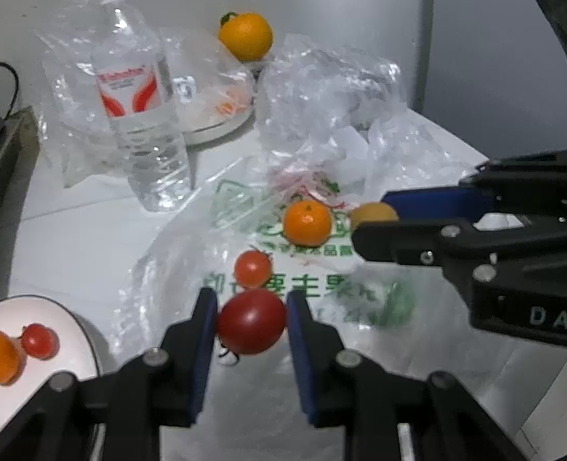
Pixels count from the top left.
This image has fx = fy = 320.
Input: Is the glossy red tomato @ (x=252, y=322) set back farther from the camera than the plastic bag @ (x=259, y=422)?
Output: no
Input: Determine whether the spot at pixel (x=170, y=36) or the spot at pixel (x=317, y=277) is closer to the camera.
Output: the spot at pixel (x=317, y=277)
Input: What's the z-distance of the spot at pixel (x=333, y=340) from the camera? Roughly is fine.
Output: 92 millimeters
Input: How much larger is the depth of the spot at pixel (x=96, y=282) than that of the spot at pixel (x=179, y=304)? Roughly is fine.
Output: 33 millimeters
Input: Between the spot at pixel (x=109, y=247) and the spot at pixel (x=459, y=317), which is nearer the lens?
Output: the spot at pixel (x=459, y=317)
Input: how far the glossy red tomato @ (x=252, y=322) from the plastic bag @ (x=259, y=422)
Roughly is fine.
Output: 100 millimeters
